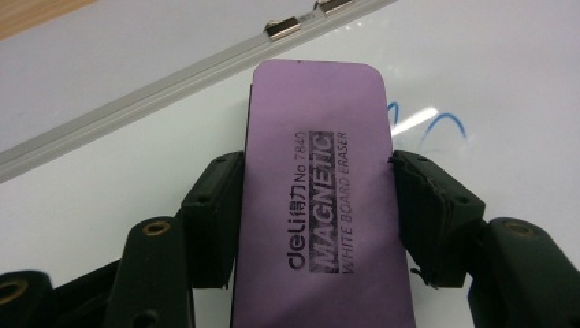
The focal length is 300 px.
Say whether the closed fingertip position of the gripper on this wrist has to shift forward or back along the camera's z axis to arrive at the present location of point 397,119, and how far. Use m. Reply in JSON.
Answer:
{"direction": "forward", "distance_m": 0.024}

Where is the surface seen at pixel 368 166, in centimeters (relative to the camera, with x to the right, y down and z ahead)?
(2.4, 0.1, 9.0)

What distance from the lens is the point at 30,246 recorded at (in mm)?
134

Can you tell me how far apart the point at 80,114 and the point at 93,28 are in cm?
7.2

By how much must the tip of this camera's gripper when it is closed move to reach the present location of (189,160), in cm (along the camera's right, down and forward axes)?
(-5.7, -0.9, 2.7)

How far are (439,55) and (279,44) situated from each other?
3.25 inches

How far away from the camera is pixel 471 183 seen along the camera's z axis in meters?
0.122

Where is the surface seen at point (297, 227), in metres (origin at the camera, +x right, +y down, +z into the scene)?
(0.002, 0.017, 0.082)

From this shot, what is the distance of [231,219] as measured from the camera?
78mm

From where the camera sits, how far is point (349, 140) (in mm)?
93

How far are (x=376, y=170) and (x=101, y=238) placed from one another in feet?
0.399

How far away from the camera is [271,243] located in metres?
0.080

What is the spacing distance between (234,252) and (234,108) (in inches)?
3.44

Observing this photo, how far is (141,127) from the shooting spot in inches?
5.96

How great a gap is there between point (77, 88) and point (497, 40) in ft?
0.775

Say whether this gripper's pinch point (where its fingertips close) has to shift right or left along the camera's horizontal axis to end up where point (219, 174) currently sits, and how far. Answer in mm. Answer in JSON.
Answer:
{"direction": "left", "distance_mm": 29}

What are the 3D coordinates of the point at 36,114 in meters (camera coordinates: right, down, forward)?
(-0.150, -0.030, 0.175)

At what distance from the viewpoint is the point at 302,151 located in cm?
9.1

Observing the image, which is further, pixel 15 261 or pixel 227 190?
pixel 15 261

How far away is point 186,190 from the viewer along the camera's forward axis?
0.135 meters

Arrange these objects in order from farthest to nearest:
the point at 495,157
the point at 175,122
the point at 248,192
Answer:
the point at 175,122 > the point at 495,157 > the point at 248,192

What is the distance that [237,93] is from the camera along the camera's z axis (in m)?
0.153

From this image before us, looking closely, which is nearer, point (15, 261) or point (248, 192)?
point (248, 192)

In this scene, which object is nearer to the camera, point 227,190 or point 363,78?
point 227,190

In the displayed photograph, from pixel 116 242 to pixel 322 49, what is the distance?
136 mm

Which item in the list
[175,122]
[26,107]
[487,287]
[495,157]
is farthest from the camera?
[26,107]

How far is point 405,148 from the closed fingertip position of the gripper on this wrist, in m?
0.047
